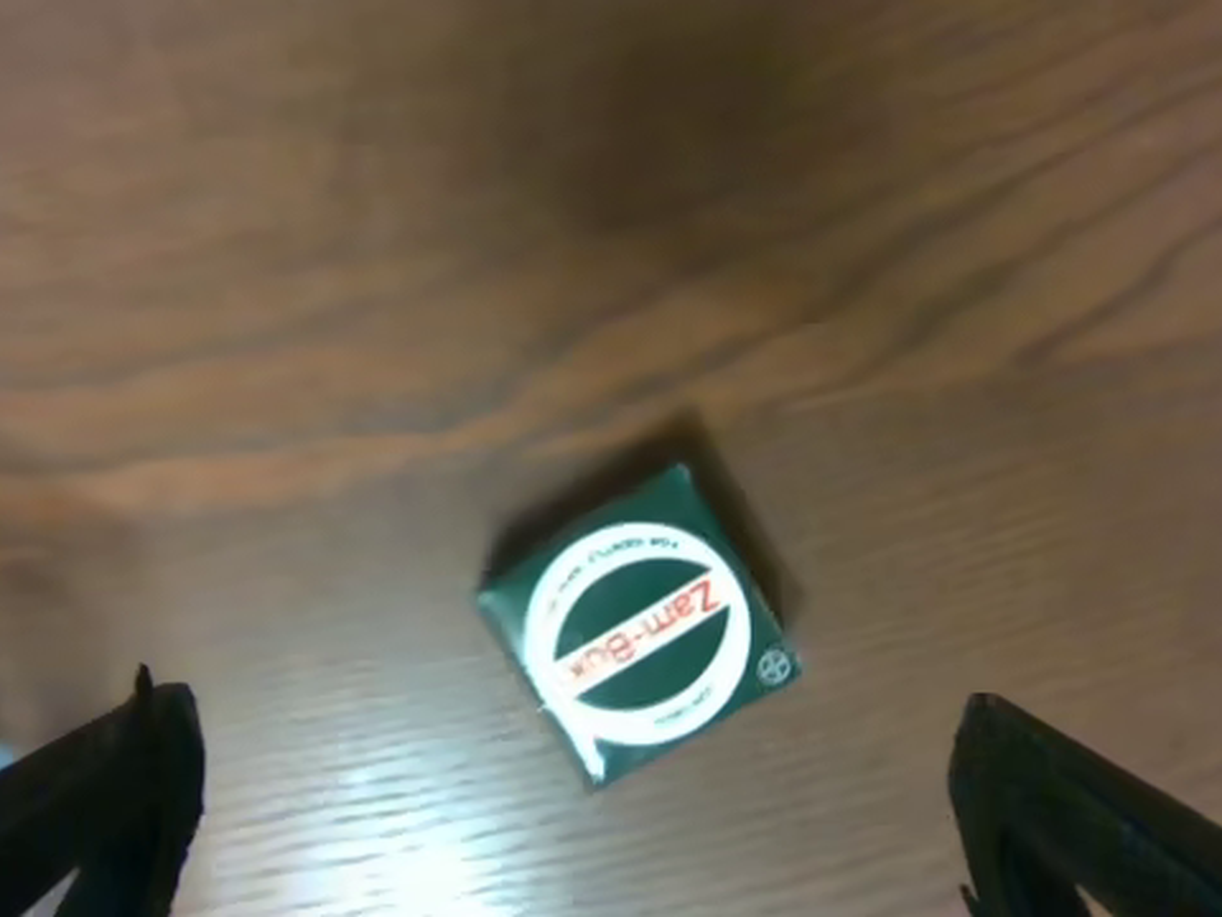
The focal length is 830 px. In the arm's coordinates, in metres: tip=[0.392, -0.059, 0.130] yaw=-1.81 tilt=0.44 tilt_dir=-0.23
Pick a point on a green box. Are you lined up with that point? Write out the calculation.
Green box: pixel (640, 627)
Spot straight below the gripper: (579, 602)
Gap right in the image: about 0.015 m
Gap up in the image: about -0.007 m
Image right, in the arm's axes = (cos(yaw), sin(yaw)) = (cos(-1.81), sin(-1.81)) = (-0.237, -0.972)
Image up, in the arm's axes = (-sin(yaw), cos(yaw)) = (0.972, -0.237)
Move = gap right * image right + gap up * image up = 0.015 * (-0.237, -0.972) + (-0.007) * (0.972, -0.237) = (-0.010, -0.013) m
New position = tip + move = (0.392, -0.059) + (-0.010, -0.013) = (0.382, -0.072) m
Distance to move = sqrt((-0.010)^2 + (-0.013)^2) = 0.016 m
Lined up (within 0.02 m)? 0.016 < 0.02, so yes
